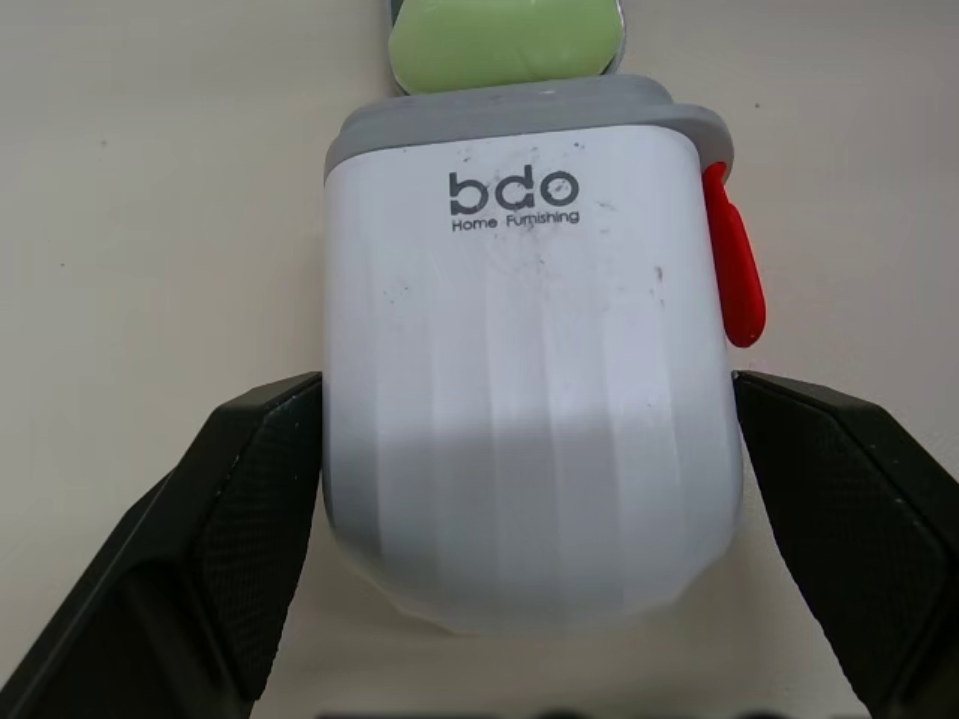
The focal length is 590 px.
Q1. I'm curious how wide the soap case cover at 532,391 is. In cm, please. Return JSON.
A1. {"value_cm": 5.8}

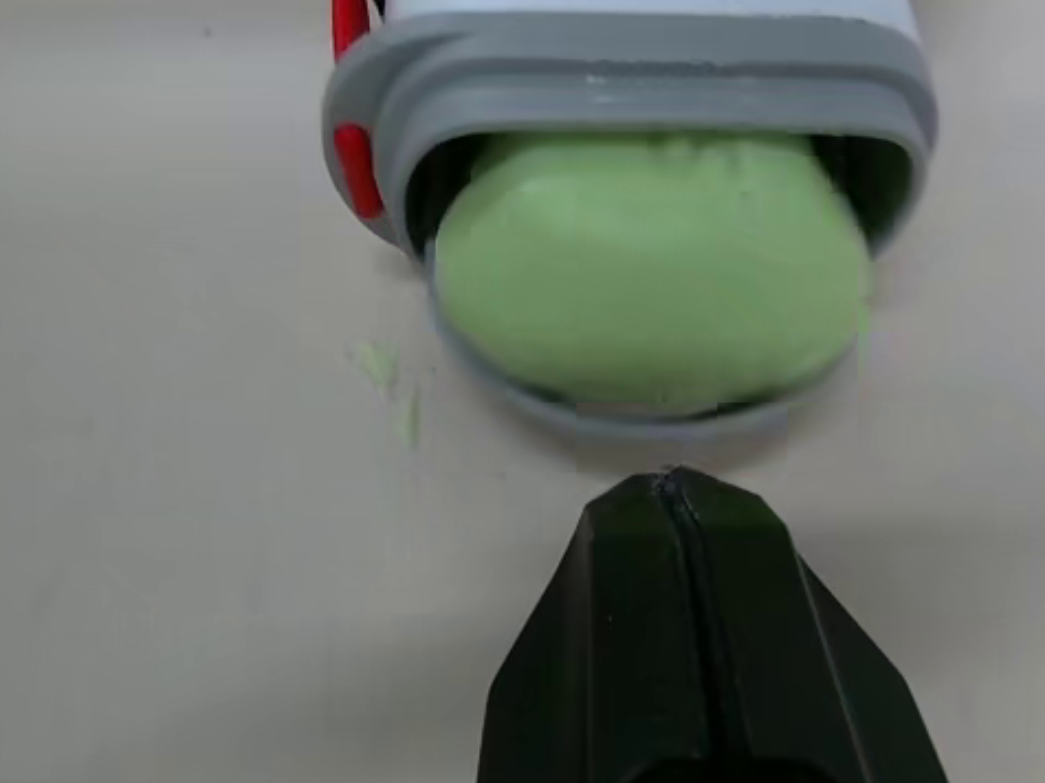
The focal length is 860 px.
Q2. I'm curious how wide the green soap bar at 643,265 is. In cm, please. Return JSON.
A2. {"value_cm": 3.3}

